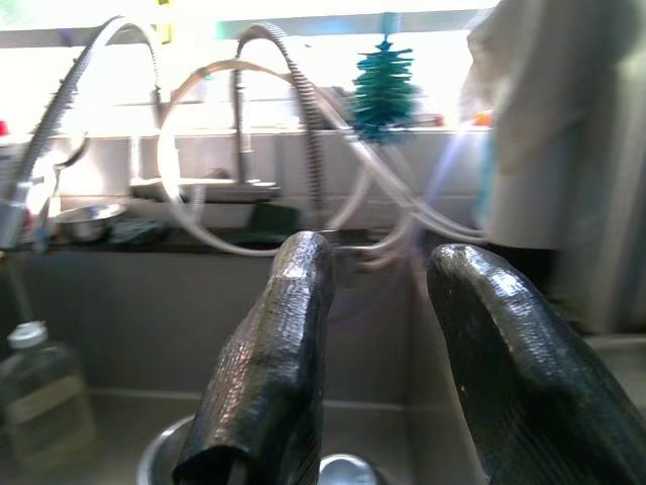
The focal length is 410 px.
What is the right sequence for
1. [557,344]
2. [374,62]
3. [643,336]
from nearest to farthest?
[557,344] < [643,336] < [374,62]

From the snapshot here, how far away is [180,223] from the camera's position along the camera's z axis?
1.650 feet

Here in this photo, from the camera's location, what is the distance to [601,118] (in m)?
0.298

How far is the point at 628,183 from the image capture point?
0.865 feet

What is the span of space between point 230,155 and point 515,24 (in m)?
0.321

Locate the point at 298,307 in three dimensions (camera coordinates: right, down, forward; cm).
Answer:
(-0.5, 1.1, 6.7)

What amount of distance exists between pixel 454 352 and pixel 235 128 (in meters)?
0.418

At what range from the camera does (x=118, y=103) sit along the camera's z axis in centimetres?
50.9

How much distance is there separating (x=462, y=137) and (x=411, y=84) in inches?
6.06

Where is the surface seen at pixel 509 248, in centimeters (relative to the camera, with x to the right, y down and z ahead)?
(18.5, 0.8, 40.8)

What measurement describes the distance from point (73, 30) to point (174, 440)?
0.508 meters

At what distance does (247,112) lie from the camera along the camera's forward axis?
1.509 feet

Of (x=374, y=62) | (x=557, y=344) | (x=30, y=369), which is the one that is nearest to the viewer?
(x=557, y=344)

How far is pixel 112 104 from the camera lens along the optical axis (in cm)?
50.9

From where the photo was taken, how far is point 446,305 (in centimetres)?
9.0

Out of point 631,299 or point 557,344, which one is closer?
point 557,344

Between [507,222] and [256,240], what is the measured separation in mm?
270

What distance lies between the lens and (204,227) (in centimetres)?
50.6

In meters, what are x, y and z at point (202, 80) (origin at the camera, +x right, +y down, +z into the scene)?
(-0.140, -0.179, 0.449)

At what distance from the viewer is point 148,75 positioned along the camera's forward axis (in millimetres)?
456

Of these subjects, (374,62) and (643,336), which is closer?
(643,336)

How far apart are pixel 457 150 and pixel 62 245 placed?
492 mm
